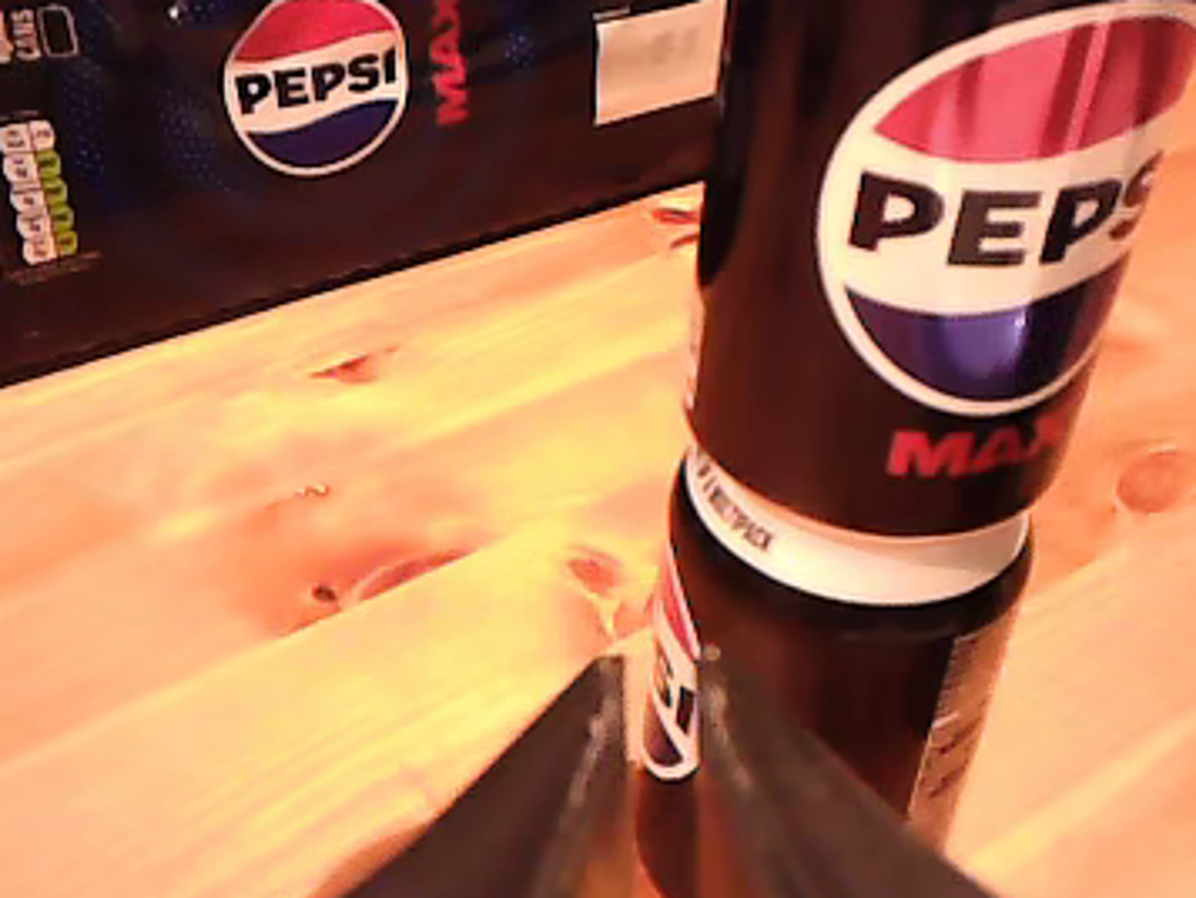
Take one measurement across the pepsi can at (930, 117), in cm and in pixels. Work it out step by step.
True size ~ 5.9 cm
Endpoints: (725, 93), (1164, 146)
Apparent size = sqrt((1164 - 725)**2 + (146 - 93)**2) = 442 px
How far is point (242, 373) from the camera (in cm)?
45.9
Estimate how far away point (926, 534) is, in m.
0.23
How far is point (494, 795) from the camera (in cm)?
10.3
